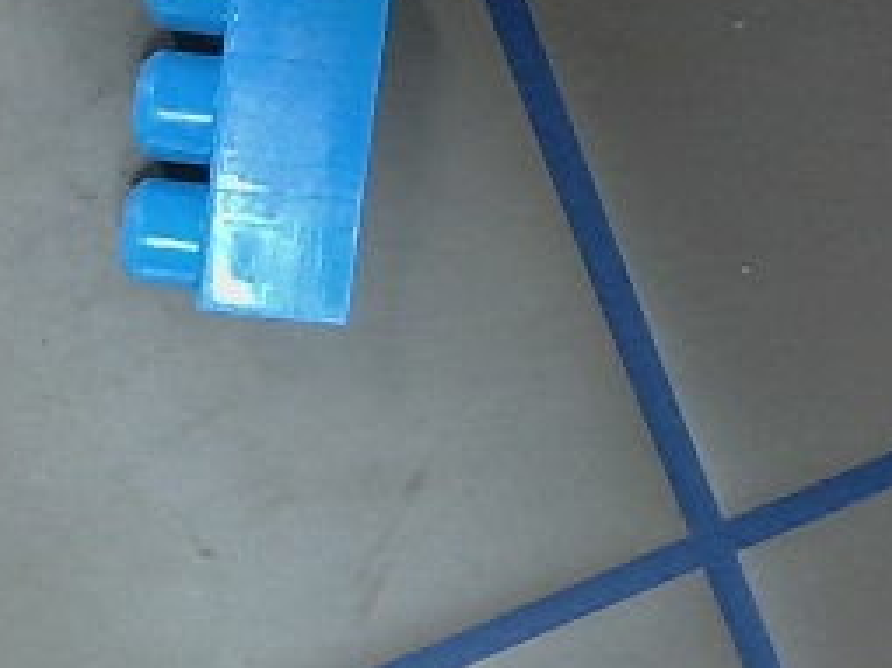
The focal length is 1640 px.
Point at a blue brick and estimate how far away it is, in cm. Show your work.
Location: (271, 124)
Opposite edges: (135, 101), (371, 133)
Span in the image = sqrt((371 - 135)**2 + (133 - 101)**2) = 238 px
Actual span ~ 5.9 cm
Distance = focal length * actual span / span in the image = 1640 * 5.9 / 238 = 40.7 cm
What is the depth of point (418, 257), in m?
0.444
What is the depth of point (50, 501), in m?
0.452
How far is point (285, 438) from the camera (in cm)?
45.3
